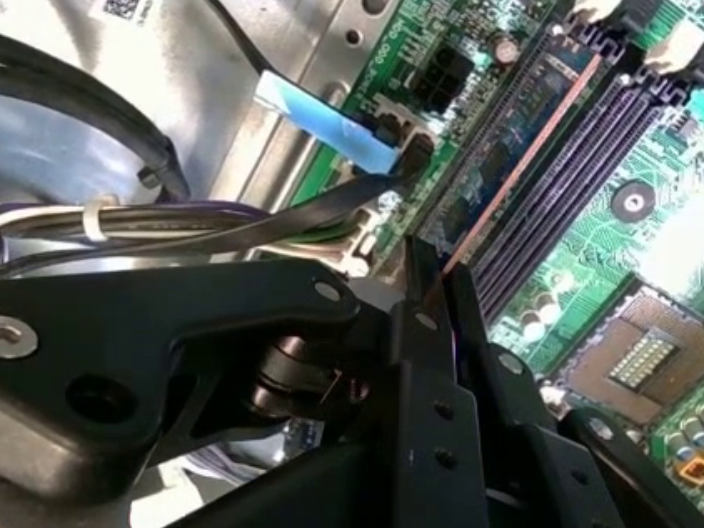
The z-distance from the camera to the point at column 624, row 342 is 196 millimetres.
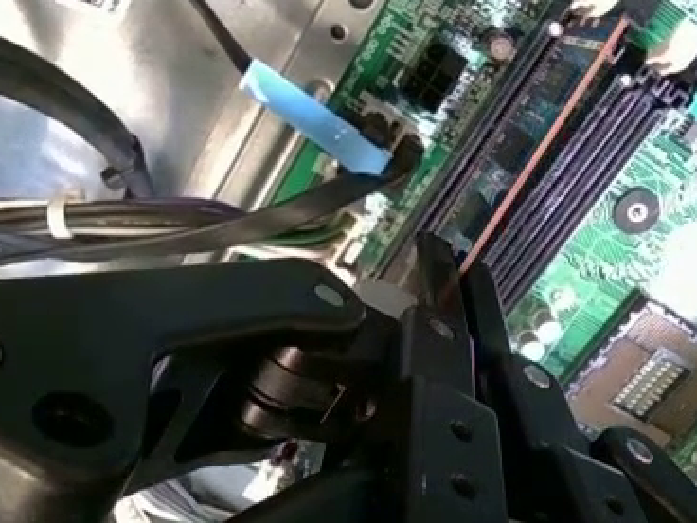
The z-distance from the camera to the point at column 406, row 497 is 76 millimetres.
